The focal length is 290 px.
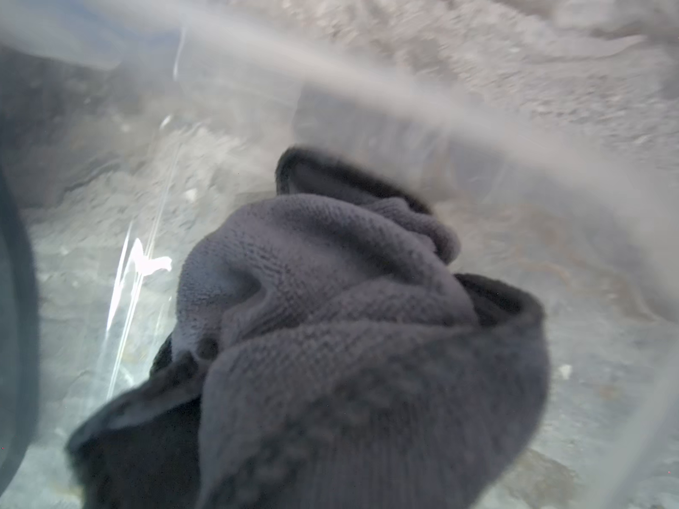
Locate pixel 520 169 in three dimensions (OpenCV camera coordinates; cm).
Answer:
(8.3, -3.7, 14.8)

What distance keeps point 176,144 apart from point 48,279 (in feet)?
0.33

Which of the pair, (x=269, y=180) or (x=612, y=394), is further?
(x=612, y=394)

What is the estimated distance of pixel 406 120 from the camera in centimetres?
14.2

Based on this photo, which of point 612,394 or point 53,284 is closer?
point 53,284

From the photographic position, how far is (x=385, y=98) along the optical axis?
5.51 inches

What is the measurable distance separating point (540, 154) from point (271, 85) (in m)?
0.13

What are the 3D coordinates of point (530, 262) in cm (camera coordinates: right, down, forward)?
(9.0, 0.3, 15.2)

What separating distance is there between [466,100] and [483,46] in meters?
0.02

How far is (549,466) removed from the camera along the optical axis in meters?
0.16

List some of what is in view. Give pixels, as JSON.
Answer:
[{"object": "grey cloth", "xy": [347, 352]}]

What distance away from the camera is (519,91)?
0.474 feet

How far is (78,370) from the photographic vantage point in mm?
141

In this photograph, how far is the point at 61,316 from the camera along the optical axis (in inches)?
5.42

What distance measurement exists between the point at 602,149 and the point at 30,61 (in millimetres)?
284

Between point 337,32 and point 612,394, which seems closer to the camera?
point 337,32

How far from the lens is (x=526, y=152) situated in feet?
0.48

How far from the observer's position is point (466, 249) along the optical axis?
149 millimetres
